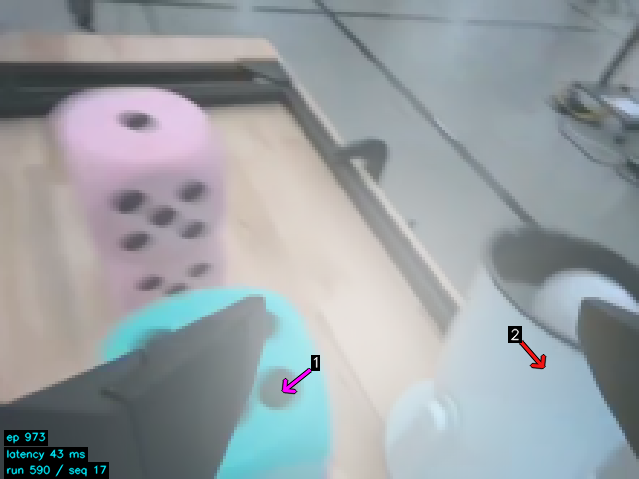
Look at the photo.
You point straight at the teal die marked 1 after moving 4.9 cm left and 5.6 cm down.
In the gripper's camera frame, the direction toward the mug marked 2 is down.
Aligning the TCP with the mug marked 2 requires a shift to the right.
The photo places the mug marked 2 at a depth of 18.3 cm.
